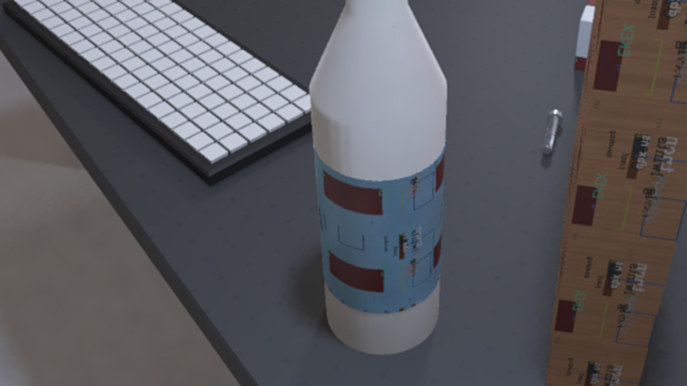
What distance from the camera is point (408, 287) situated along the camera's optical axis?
1.919ft

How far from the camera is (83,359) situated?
1.711 m

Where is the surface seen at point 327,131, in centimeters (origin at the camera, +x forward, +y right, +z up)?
(51.7, -0.9, 3.3)

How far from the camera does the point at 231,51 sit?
0.866 meters

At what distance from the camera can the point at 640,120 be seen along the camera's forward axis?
1.482 ft

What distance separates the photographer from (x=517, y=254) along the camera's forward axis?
685 mm

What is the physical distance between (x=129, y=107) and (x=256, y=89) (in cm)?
10.7

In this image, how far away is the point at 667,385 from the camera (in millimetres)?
594

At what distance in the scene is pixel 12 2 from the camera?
95.1 cm

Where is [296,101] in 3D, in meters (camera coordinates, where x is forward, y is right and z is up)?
(0.805, -0.040, 0.077)

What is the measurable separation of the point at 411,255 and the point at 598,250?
4.40 inches

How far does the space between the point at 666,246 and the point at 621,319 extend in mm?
64

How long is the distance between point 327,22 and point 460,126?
20.5 centimetres

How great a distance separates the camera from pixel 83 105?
2.764 feet
